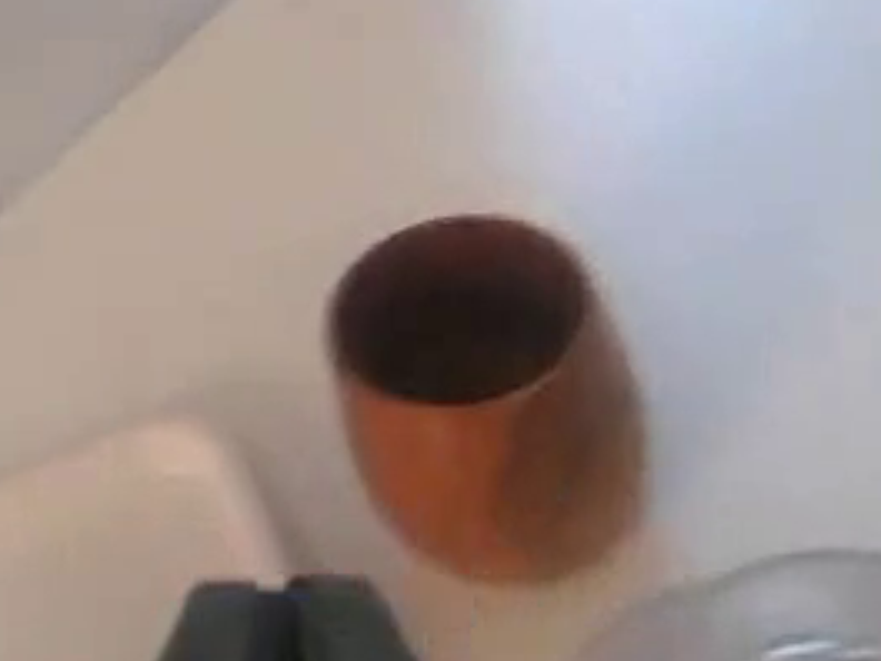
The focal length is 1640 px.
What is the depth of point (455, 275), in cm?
42.9
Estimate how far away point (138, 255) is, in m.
0.575
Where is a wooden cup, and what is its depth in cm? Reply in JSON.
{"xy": [492, 405], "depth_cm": 37.2}
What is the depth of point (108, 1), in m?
0.626
